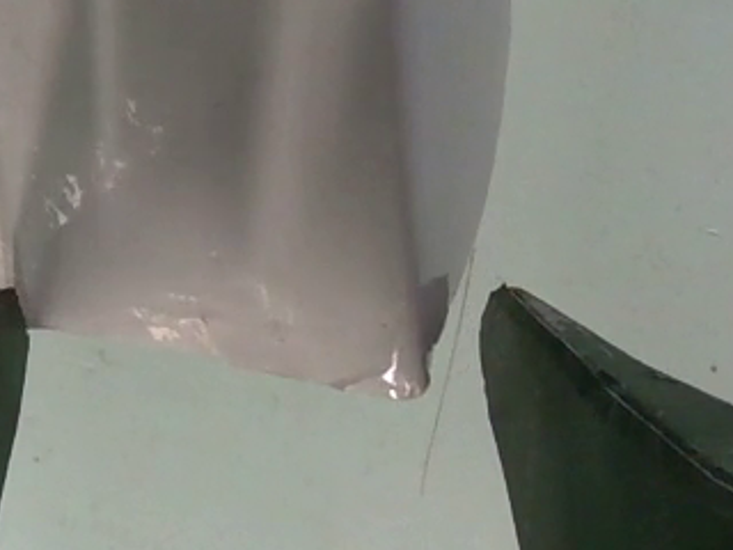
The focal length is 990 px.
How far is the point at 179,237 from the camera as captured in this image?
0.412 ft

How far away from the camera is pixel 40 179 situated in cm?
13.0

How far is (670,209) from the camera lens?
0.20 metres

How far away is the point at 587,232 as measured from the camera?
208 millimetres

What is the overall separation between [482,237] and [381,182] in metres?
0.10

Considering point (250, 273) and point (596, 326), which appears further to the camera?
point (596, 326)

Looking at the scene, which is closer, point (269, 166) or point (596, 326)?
point (269, 166)

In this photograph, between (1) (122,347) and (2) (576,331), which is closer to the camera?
(2) (576,331)

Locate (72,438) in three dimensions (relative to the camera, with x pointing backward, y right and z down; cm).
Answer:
(-29.0, -8.8, 4.9)

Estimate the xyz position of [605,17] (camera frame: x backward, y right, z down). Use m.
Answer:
(-0.191, 0.045, -0.050)

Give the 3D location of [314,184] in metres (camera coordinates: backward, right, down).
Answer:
(-0.117, -0.006, -0.011)

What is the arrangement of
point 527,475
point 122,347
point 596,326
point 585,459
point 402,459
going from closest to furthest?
1. point 585,459
2. point 527,475
3. point 596,326
4. point 402,459
5. point 122,347

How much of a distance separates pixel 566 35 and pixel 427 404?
0.300 feet

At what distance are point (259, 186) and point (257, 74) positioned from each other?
14 mm

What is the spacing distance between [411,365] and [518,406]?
16mm

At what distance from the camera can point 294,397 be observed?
0.828 ft

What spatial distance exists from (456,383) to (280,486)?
6.3 cm

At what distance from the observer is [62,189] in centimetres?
12.9

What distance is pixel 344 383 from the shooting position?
12.9cm

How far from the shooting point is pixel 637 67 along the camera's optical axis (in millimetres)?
193

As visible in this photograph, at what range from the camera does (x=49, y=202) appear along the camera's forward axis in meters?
0.13

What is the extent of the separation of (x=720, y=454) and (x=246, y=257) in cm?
5.9

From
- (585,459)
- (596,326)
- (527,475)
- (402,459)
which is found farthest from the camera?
(402,459)
